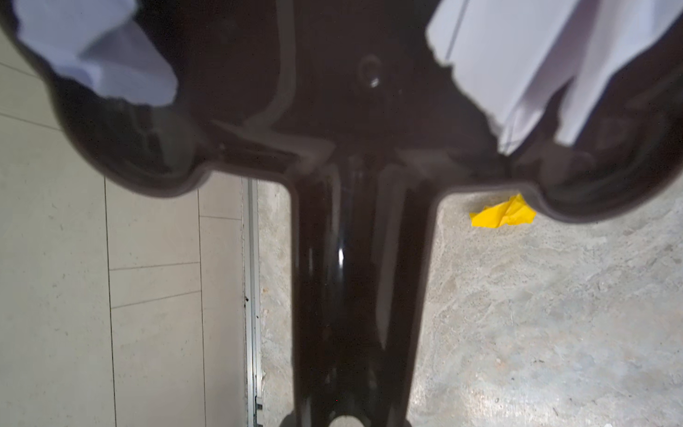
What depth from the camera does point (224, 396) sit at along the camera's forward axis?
0.444 metres

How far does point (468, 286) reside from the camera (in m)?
0.351

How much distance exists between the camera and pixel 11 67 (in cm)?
26.7

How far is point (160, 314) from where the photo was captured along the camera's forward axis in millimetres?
362

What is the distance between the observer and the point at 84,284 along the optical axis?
29.4 cm

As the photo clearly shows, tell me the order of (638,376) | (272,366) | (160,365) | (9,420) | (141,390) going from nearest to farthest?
1. (9,420)
2. (638,376)
3. (141,390)
4. (160,365)
5. (272,366)

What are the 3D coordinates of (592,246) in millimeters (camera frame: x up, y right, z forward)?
(-34, 256, 316)

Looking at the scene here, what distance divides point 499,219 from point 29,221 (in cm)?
44.1

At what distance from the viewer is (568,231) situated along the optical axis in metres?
0.324

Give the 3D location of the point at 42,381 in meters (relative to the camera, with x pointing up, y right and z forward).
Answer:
(-0.136, -0.260, 0.254)

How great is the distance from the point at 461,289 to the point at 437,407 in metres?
0.135

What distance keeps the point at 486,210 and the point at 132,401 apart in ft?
1.427

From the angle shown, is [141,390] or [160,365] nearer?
[141,390]

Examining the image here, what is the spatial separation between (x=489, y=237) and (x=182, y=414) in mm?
430

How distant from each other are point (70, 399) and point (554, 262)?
493 mm

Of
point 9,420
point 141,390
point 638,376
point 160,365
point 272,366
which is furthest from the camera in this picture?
point 272,366

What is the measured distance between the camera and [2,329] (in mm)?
237

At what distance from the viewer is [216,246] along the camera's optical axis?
1.484ft

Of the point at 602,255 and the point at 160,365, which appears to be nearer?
the point at 602,255

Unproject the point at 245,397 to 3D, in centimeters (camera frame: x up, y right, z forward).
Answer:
(-28.4, -15.9, 48.2)

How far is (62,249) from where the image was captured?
0.281 metres

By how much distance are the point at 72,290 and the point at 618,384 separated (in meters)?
0.541

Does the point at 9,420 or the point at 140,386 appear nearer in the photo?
the point at 9,420
